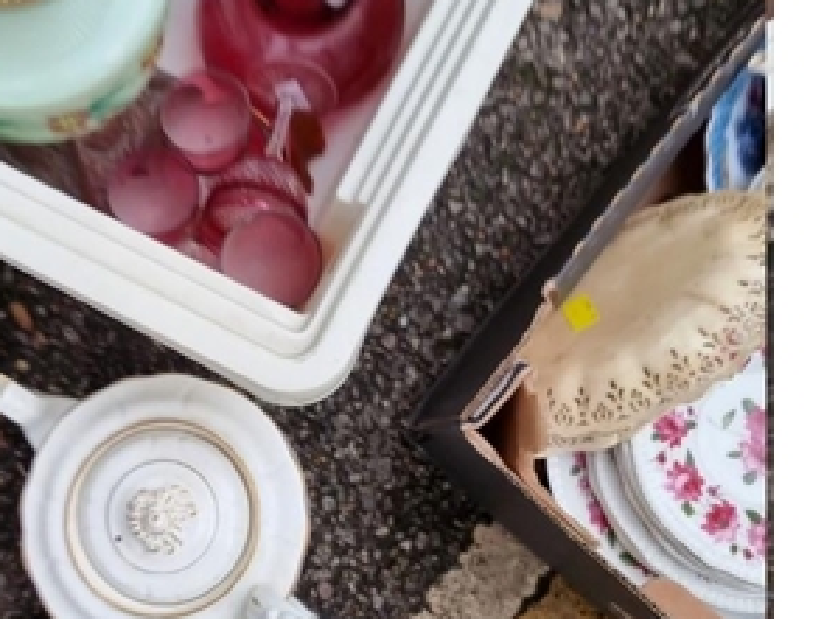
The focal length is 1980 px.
How far do you reckon the white teapot at <166, 522> is from the cardboard box at <497, 415>? Tell me briefly. approx 205 millimetres
What's the distance from my viewpoint to the white teapot? Answer in a sentence. It's about 1067 millimetres away.
Is the floral patterned plate at <710, 474> more distant from the camera than 1500 millimetres? No
Can you tell if the cardboard box at <497, 415> is more than 800 millimetres away from the camera? Yes
How far into the scene is pixel <306, 46>, counting from the camera? Tell me briefly. Around 999 millimetres.
pixel <175, 516> further than 740 millimetres from cam Yes
